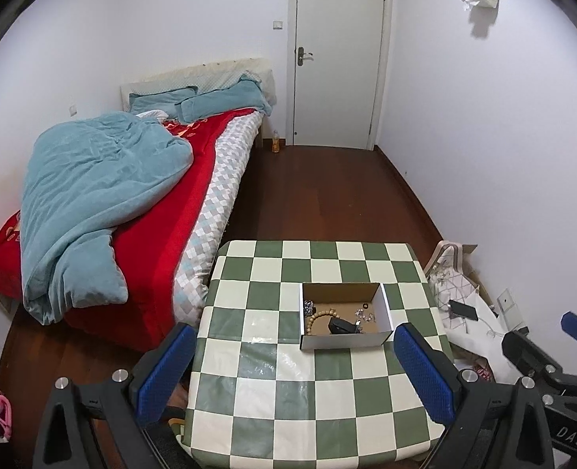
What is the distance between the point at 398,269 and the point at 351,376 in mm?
321

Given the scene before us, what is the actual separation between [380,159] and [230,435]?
2.429m

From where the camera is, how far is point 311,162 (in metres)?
2.065

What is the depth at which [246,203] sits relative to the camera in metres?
1.562

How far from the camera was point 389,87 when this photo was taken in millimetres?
1809

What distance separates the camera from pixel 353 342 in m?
0.418

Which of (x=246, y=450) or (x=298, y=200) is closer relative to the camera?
(x=246, y=450)

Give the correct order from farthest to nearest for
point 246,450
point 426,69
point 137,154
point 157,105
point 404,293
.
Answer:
point 157,105 → point 426,69 → point 137,154 → point 404,293 → point 246,450

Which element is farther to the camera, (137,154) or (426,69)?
(426,69)

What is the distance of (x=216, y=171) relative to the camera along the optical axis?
0.943 metres

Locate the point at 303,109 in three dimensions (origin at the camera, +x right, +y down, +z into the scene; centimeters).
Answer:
(13.8, -119.7, 208.7)

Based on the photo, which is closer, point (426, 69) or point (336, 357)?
point (336, 357)

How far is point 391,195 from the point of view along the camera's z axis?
5.580ft

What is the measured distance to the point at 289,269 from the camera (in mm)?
595

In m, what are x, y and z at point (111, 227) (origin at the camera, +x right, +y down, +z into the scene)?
(-0.512, -0.030, 0.563)

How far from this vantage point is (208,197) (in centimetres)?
80.5

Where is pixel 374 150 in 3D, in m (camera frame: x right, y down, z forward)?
(0.899, -0.905, 2.348)

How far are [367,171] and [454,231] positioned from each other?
103.1 centimetres

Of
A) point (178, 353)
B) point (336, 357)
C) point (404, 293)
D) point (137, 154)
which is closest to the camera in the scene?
point (178, 353)

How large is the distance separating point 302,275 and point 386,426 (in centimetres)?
39.5

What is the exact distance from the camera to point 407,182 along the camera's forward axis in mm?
1702

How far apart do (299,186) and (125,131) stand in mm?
1219

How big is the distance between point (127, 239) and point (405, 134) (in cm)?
193.0
